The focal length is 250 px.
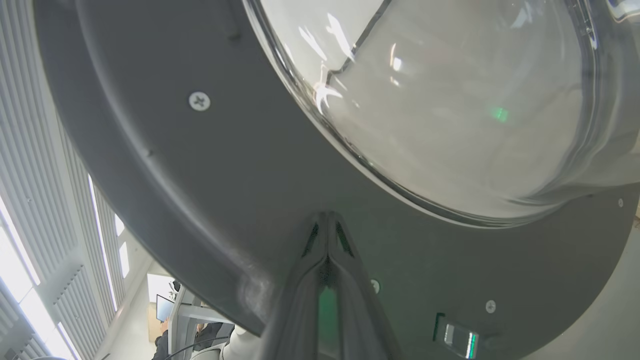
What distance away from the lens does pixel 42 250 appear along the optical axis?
2.08 m

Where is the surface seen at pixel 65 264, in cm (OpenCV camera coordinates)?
(-252.6, 64.4, 234.1)

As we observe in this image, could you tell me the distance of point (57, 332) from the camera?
7.568ft

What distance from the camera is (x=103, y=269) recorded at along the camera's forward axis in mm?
2853

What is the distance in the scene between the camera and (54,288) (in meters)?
2.25

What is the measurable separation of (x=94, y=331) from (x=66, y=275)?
93.2 cm

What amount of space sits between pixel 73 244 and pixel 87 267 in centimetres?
36.8

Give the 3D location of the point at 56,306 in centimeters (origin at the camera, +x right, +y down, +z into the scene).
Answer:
(-258.2, 105.4, 227.9)

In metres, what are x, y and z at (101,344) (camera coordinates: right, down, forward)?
(-2.726, 1.814, 2.943)

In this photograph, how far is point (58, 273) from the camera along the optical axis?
2269 mm

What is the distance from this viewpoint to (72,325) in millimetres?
2494

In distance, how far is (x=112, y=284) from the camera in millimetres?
3042

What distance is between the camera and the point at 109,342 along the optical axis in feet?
9.86

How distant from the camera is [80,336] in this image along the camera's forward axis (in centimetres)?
260.5
